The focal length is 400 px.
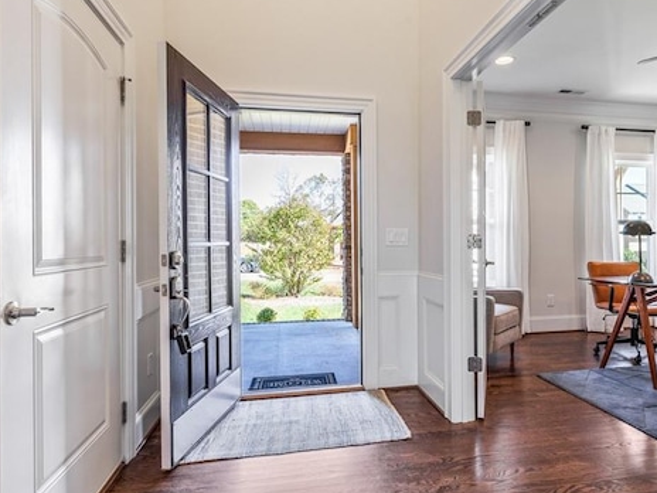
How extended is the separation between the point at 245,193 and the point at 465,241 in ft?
15.6

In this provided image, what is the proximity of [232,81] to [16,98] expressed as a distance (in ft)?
5.63

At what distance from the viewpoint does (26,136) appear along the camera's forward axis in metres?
1.43

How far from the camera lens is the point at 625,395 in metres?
2.65

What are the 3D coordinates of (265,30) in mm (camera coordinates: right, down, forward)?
(-437, -1551, 2926)

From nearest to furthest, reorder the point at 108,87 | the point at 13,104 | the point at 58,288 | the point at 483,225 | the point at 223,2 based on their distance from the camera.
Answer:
the point at 13,104 → the point at 58,288 → the point at 108,87 → the point at 483,225 → the point at 223,2

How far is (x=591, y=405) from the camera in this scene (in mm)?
2535

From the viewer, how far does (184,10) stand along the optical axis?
288cm

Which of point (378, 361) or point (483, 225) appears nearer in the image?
point (483, 225)

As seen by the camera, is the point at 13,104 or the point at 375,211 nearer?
the point at 13,104

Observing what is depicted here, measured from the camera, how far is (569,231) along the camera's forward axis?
4.57 metres

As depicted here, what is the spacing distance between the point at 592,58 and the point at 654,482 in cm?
338

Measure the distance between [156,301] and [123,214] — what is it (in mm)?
675

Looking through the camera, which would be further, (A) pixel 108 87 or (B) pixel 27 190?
(A) pixel 108 87

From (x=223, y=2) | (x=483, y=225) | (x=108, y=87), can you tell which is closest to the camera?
(x=108, y=87)

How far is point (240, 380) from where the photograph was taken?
2.93 metres

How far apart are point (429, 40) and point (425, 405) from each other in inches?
99.1

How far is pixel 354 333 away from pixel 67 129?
12.9 ft

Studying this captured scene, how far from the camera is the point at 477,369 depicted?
7.81ft

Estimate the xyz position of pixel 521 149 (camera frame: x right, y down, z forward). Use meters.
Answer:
(2.24, -1.12, 4.42)

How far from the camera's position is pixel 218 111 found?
260cm

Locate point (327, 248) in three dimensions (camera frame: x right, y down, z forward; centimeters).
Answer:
(2, 3, 662)

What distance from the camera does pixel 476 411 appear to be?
2.41 meters
